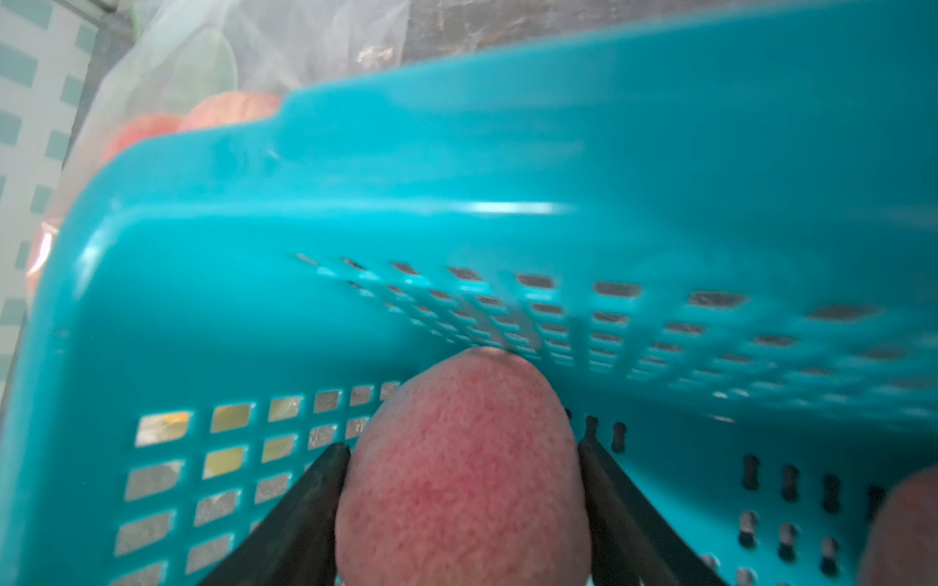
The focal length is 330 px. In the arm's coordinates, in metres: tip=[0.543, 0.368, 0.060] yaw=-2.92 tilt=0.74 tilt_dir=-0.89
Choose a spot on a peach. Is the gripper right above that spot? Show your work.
Peach: at (461, 488)
Where the gripper would land: (464, 470)
Gap right in the picture ≈ 0.009 m
Gap up in the picture ≈ 0.005 m (measured in the arm's xy plane; from this camera angle, the point appears below the landing spot)
Picture right, in the arm's axes = (cos(yaw), sin(yaw)) = (cos(-2.92), sin(-2.92)) = (-0.976, -0.220)
Picture up, in the arm's axes = (-sin(yaw), cos(yaw)) = (0.220, -0.976)
Move = gap right × picture right + gap up × picture up = 0.009 × (-0.976, -0.220) + 0.005 × (0.220, -0.976) = (-0.008, -0.007) m
New position = tip + move = (0.543, 0.368) + (-0.008, -0.007) = (0.535, 0.361) m
Length of the move = √((-0.008)² + (-0.007)²) = 0.011 m
Lined up (within 0.02 m)? 0.011 < 0.02, so yes
